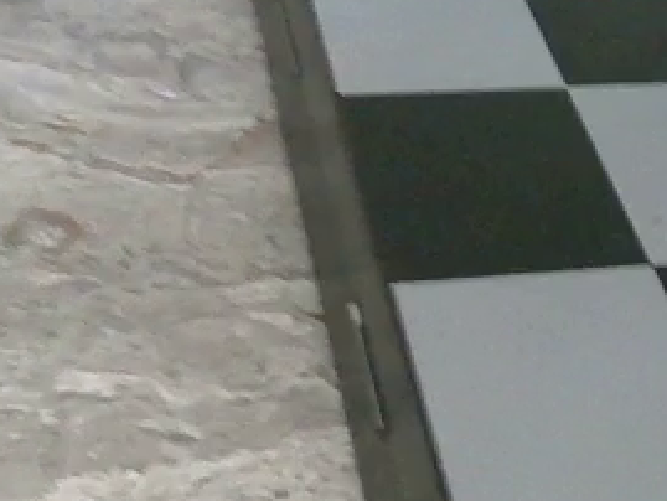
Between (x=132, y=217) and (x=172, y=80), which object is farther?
(x=172, y=80)

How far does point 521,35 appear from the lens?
0.176 meters

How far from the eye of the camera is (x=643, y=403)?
0.126 meters

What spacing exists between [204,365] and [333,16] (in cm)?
6.5

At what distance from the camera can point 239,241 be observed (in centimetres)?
19.0

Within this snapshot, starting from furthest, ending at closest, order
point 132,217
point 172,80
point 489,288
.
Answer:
point 172,80 > point 132,217 > point 489,288

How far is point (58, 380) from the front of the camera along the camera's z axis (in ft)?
0.541

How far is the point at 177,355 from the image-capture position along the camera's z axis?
17.1 cm

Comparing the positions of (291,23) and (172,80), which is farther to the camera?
(172,80)

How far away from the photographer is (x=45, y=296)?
176 millimetres

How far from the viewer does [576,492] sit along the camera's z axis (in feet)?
0.381

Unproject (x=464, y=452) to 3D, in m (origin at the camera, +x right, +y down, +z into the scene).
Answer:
(0.016, 0.025, 0.118)

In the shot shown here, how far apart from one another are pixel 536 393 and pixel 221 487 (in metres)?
0.057

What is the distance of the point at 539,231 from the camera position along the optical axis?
14.4 cm

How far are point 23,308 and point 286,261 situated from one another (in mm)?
49

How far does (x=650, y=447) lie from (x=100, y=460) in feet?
0.283

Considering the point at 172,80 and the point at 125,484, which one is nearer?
the point at 125,484

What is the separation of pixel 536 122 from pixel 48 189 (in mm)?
96

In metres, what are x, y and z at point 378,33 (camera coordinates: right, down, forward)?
(0.008, -0.037, 0.172)

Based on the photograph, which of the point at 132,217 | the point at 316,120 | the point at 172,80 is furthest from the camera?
the point at 172,80

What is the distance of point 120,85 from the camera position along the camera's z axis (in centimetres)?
21.7

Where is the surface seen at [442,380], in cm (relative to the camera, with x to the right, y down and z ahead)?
(1.4, 1.7, 12.5)

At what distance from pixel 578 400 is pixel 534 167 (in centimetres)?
4.3
